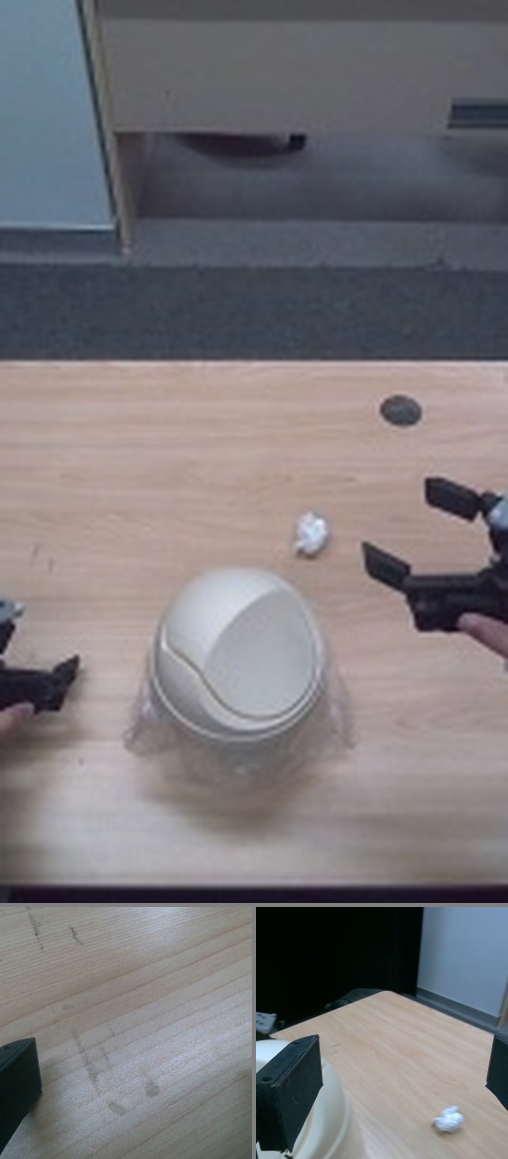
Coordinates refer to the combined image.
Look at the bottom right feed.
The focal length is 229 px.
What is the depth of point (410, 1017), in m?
0.596
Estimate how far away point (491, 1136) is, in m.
0.319
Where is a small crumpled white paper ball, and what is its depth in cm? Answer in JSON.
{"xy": [448, 1118], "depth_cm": 31.8}
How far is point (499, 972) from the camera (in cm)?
141.6
